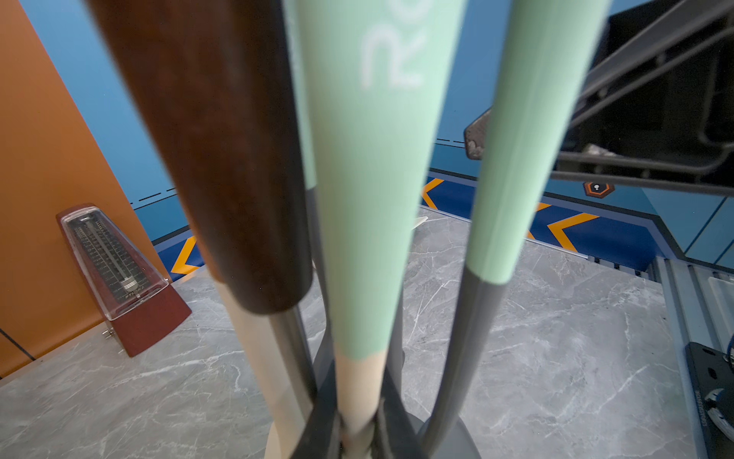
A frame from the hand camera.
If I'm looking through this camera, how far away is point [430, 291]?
Roughly 45.0 cm from the viewpoint.

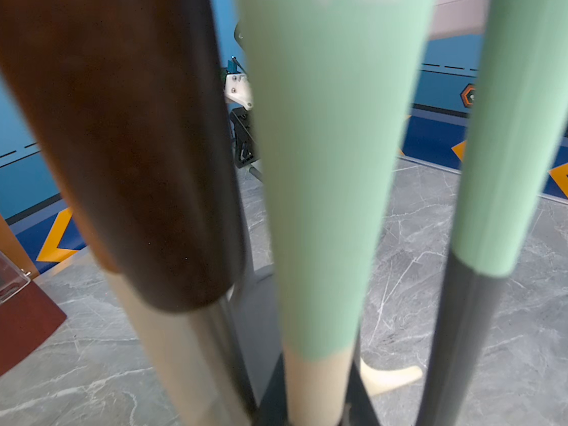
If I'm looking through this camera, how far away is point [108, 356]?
Roughly 41.0 cm from the viewpoint.

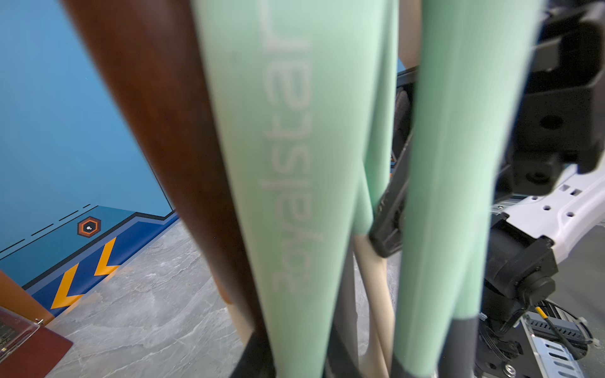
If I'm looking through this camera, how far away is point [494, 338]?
Roughly 30.0 cm from the viewpoint.

